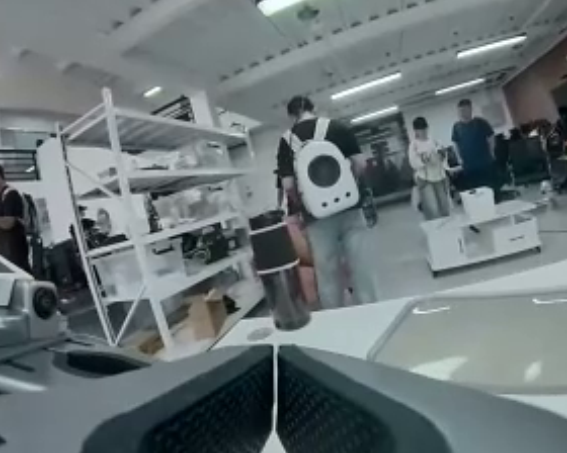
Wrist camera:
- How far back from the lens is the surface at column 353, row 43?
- 3.52 metres.
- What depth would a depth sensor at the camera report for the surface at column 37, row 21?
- 1.67 metres.
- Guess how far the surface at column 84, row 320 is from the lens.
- 3.18 metres.
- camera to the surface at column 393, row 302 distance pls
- 0.65 metres.
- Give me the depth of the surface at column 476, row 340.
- 0.40 metres.
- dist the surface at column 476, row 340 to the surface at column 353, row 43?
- 4.08 metres.
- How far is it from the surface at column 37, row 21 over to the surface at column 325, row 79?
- 4.17 metres.
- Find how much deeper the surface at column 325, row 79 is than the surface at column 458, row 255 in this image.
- 2.33 metres.
